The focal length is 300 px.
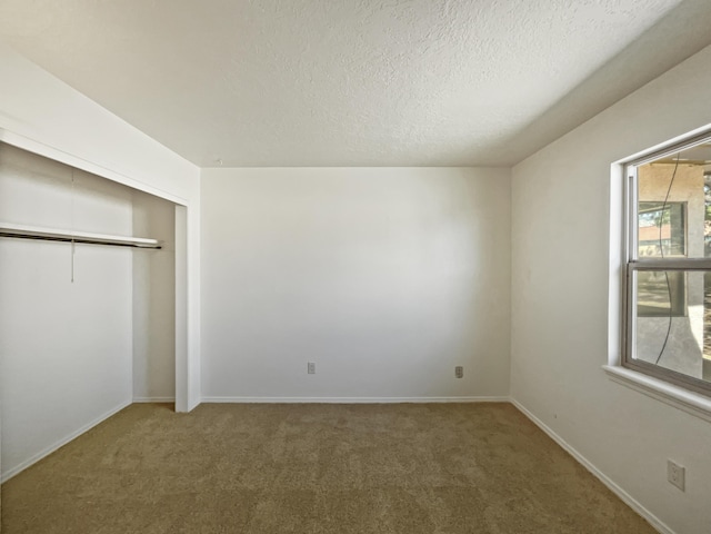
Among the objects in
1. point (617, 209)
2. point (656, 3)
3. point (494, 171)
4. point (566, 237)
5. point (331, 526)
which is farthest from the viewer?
point (494, 171)

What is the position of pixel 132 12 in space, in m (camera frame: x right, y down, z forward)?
(-0.92, -1.04, 1.24)

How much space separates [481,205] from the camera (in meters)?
3.26

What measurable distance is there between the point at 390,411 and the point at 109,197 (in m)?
3.44

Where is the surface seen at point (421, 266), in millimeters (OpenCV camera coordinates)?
(716, -6, 3260)

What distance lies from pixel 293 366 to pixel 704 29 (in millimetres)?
3588

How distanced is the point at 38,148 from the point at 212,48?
42.4 inches

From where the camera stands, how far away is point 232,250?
324cm

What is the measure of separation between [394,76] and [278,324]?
2.52 meters

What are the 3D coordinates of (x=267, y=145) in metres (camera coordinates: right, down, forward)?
(-0.77, -1.07, 2.64)

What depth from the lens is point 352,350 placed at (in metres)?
3.24

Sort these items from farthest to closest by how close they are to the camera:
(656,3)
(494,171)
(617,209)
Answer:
(494,171) > (617,209) > (656,3)

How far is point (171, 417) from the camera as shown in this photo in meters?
2.86

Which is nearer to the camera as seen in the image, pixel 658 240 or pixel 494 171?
pixel 658 240

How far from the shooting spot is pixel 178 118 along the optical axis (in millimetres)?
2146

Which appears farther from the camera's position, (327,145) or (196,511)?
(327,145)

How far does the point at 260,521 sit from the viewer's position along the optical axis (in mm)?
1702

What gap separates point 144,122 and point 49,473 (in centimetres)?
254

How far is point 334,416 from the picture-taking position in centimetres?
291

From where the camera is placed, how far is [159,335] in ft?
10.4

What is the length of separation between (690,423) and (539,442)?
117cm

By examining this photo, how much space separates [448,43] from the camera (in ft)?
4.62
